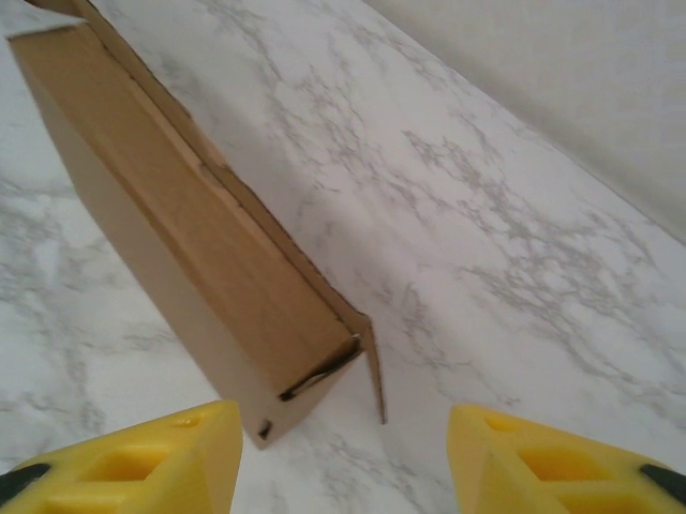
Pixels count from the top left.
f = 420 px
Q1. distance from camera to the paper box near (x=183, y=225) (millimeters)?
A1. 221 mm

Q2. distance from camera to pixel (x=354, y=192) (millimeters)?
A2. 464 mm

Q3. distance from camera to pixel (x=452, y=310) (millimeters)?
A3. 417 mm

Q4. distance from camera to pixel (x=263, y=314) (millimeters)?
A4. 203 mm

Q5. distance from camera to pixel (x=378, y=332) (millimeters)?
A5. 388 mm

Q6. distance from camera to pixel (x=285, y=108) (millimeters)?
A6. 504 mm

